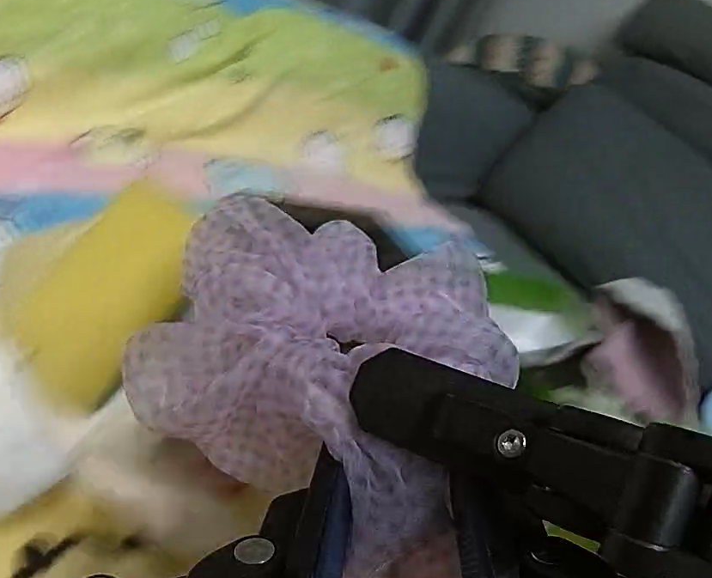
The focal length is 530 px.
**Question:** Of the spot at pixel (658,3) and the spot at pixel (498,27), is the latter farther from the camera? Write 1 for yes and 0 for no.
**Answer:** 1

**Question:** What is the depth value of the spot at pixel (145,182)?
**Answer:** approximately 0.22 metres

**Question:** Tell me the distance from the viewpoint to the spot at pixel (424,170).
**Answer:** approximately 0.89 metres

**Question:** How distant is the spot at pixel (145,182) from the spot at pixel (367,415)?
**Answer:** approximately 0.17 metres

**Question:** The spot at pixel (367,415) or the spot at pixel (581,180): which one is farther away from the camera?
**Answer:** the spot at pixel (581,180)

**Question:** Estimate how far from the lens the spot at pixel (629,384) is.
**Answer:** approximately 0.29 metres

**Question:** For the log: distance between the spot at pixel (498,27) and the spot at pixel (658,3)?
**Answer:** approximately 0.56 metres

